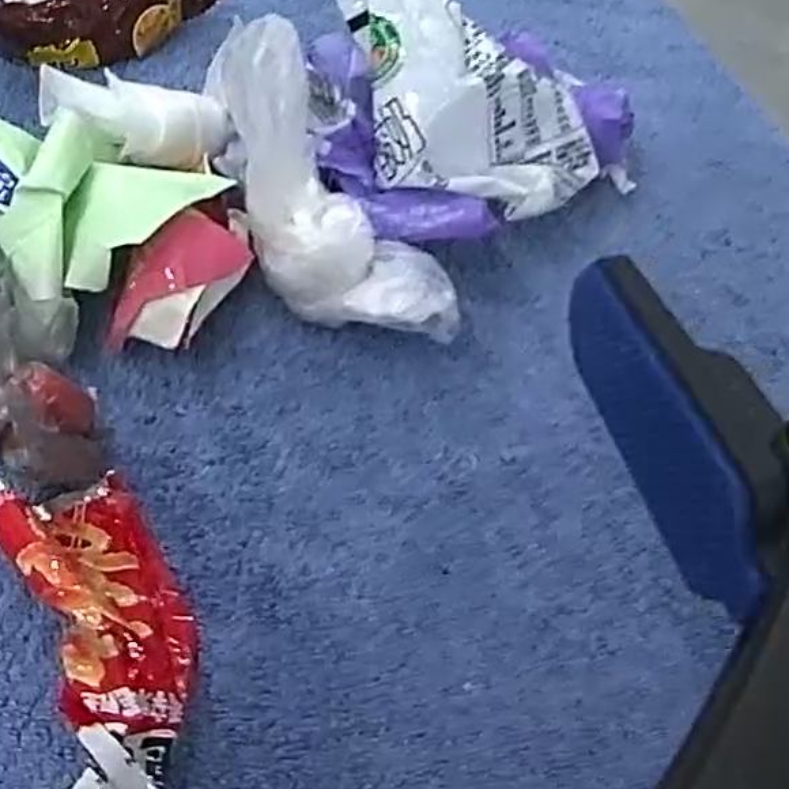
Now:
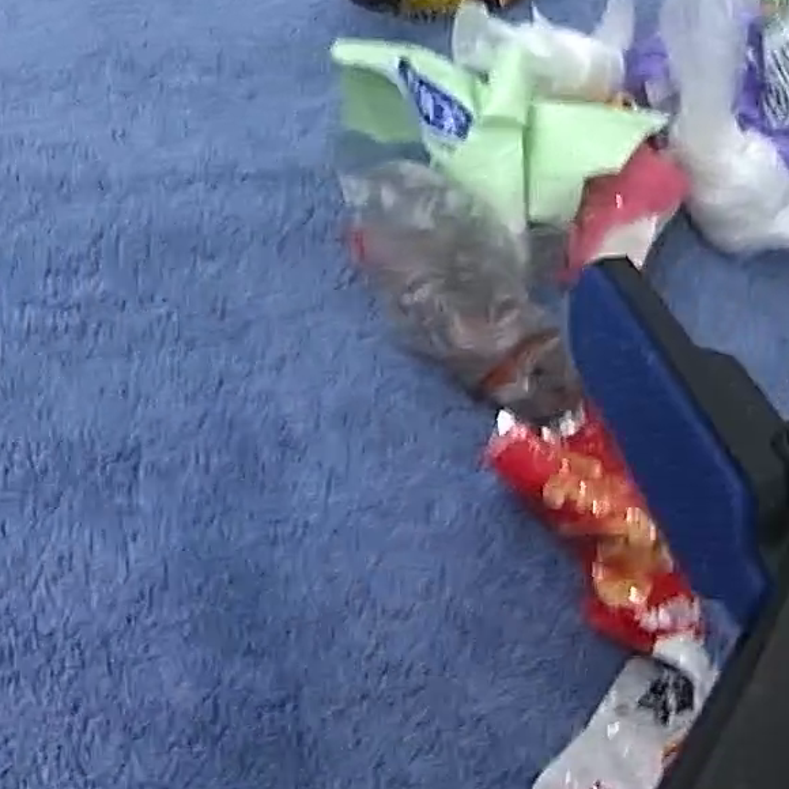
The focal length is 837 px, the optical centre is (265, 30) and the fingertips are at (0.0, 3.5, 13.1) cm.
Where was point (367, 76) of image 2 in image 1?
out of view
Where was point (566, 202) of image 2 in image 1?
[99, 271]
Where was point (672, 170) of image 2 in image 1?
[239, 237]
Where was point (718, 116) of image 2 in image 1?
[286, 181]
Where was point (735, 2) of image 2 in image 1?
[297, 59]
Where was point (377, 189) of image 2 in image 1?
out of view
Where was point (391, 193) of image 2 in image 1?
out of view
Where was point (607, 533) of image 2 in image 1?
[64, 610]
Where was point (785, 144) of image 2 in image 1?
[385, 207]
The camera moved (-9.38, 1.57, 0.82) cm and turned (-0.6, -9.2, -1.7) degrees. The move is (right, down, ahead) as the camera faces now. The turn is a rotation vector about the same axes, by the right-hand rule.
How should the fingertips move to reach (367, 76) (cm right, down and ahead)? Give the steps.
Match in image 1: out of view, so can't triangulate
Depth by eye ~ 24.5 cm
Right of the camera = (x - centre x) * depth / focal length = (367 - 265) * 24.5 / 837 = 3.0 cm
Down from the camera = (y - centre y) * depth / focal length = (76 - 30) * 24.5 / 837 = 1.3 cm
Offset = (right, down, depth) - fingertips = (3.0, 1.3, 24.5) - (0.0, 3.5, 13.1) = (3.0, -2.2, 11.4) cm
Between the fingers? no
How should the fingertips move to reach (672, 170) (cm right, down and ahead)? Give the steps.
Match in image 1: (239, 237)
Lens distortion: too large to triangulate
Depth by eye ~ 22.0 cm
Right of the camera ~ 11.8 cm
Down from the camera ~ 4.1 cm
Offset = (right, down, depth) - fingertips = (11.8, 4.1, 22.0) - (0.0, 3.5, 13.1) = (11.8, 0.6, 8.9) cm
Between the fingers? no
